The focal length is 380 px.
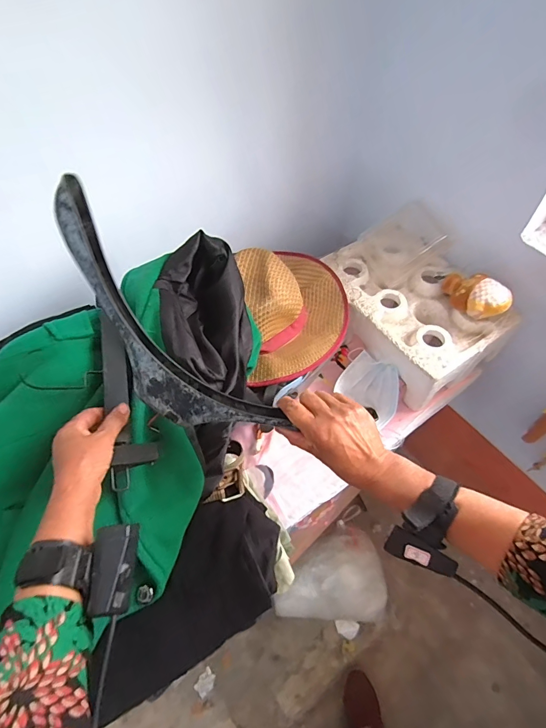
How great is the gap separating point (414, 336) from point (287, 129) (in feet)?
1.96

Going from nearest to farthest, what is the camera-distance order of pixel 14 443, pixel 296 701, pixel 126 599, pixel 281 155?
pixel 126 599 → pixel 14 443 → pixel 281 155 → pixel 296 701

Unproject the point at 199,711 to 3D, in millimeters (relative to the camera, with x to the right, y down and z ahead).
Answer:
(-208, 979, 1084)

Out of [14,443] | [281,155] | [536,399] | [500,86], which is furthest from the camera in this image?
[281,155]

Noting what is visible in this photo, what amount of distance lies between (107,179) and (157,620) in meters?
0.94

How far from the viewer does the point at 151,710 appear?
3.545ft

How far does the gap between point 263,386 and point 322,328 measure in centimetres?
17.3

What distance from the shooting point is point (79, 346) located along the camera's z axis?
52.4cm

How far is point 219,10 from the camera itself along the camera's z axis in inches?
30.27

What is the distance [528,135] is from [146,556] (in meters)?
0.84

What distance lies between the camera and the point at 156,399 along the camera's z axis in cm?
44.1

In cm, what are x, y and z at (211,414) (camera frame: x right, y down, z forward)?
(-7.2, 5.8, 44.7)

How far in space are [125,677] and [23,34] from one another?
1.09 m

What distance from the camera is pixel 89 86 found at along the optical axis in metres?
0.83

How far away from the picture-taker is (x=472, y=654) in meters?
1.11

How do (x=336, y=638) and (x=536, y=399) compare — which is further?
(x=336, y=638)

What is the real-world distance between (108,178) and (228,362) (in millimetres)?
679

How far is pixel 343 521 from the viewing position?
3.653 feet

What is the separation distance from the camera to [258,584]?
1.669ft

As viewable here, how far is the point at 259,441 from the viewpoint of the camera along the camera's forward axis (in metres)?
0.74

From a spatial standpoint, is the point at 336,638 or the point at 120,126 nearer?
the point at 120,126

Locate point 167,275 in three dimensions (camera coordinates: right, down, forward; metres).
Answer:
(-0.153, -0.128, 0.555)
